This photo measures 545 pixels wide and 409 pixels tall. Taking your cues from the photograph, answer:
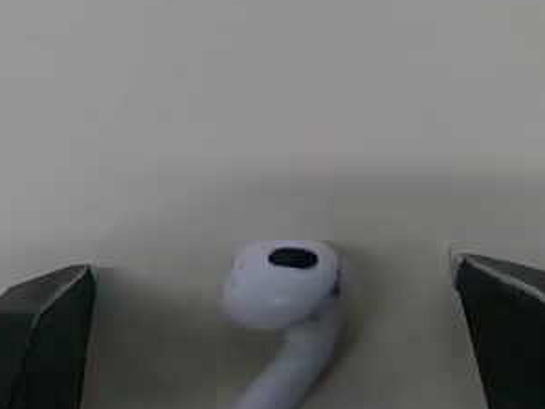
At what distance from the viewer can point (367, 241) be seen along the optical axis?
0.105 m

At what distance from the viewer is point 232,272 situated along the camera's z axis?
0.311 feet

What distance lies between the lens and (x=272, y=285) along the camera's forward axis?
0.091m

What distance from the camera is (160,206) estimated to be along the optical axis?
0.103 meters

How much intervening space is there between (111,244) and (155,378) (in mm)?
20

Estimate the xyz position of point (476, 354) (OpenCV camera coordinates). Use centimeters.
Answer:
(2.6, 2.0, 9.5)

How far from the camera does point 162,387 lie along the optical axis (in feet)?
0.325

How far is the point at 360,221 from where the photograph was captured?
0.345 feet

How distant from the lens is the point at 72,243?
0.102 meters

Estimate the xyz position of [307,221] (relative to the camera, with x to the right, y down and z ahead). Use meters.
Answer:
(0.005, 0.002, 0.104)

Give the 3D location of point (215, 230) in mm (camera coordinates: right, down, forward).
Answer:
(-8, 4, 103)

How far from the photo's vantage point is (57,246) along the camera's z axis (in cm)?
10.1

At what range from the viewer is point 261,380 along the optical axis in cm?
9.7
